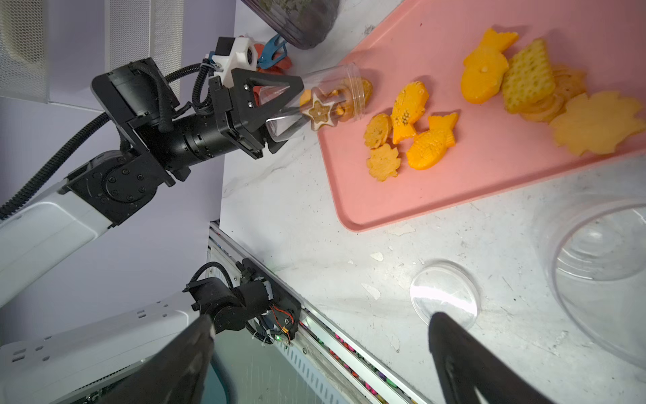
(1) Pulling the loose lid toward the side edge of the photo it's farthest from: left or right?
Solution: left
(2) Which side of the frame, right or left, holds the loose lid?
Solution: right
